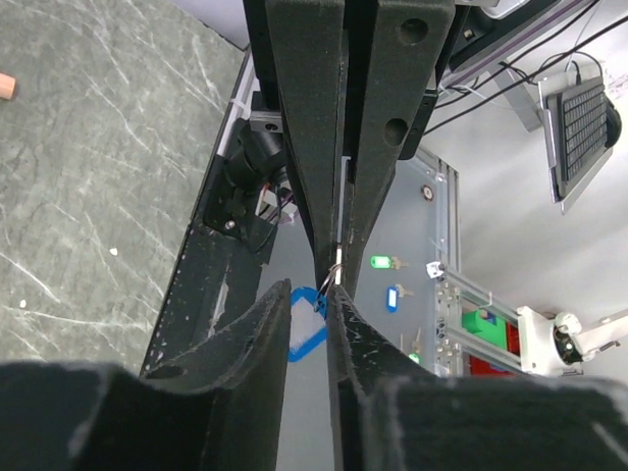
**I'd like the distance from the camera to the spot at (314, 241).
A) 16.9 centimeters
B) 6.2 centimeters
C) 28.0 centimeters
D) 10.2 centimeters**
A

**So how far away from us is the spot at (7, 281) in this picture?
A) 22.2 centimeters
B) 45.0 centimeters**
B

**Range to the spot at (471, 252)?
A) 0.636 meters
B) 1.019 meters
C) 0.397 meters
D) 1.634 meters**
D

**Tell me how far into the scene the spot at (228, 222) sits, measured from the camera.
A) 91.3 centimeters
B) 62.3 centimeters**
B

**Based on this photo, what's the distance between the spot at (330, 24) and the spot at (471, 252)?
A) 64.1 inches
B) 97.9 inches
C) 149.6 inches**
A

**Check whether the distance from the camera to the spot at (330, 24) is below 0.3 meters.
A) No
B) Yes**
B

